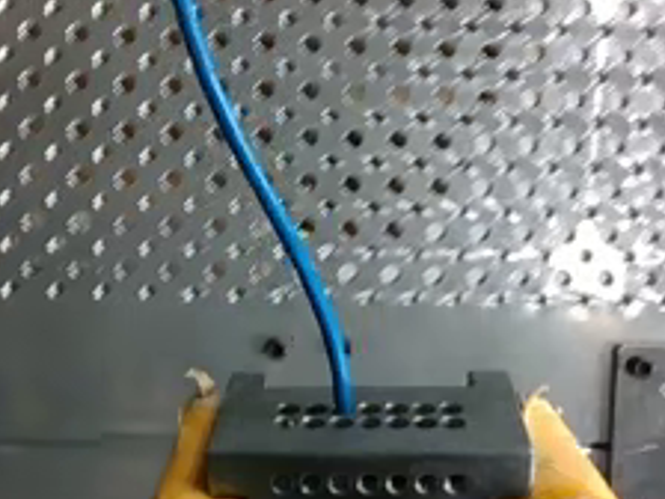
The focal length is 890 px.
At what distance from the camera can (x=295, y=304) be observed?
0.406 meters

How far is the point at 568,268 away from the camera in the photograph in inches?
16.23

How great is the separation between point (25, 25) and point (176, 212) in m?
0.100

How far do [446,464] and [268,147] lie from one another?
0.305 m

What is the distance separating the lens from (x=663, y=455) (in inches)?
16.36

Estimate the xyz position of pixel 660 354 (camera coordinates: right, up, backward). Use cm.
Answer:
(15.3, -4.9, -41.2)

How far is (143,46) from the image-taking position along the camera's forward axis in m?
0.396

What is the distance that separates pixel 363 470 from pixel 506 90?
321mm

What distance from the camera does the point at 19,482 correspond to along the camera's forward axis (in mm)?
406

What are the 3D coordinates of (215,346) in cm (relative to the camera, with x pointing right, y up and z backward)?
(-5.3, -4.4, -40.6)

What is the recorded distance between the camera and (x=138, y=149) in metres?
0.399

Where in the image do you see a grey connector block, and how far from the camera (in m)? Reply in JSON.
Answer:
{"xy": [366, 464], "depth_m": 0.108}

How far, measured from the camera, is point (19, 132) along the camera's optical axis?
39.6cm

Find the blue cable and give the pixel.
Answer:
[241, 149]

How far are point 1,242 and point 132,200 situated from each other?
60mm

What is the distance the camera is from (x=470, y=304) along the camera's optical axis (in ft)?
1.347
